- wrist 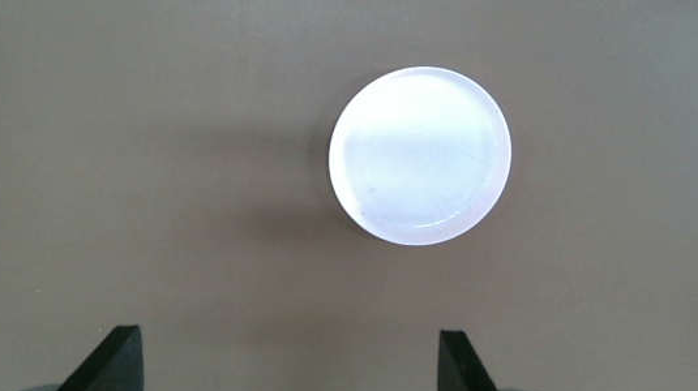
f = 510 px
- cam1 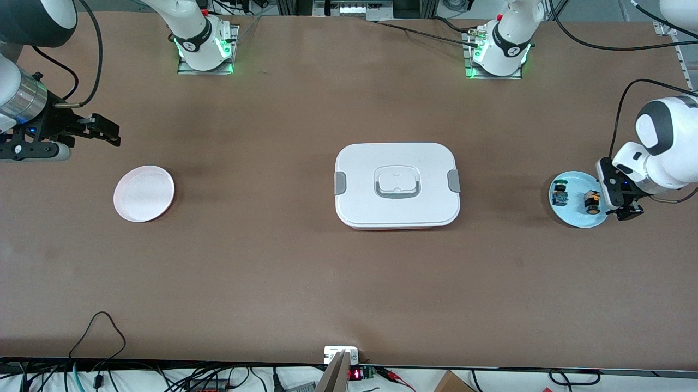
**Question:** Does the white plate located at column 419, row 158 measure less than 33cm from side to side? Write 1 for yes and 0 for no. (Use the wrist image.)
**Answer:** 1

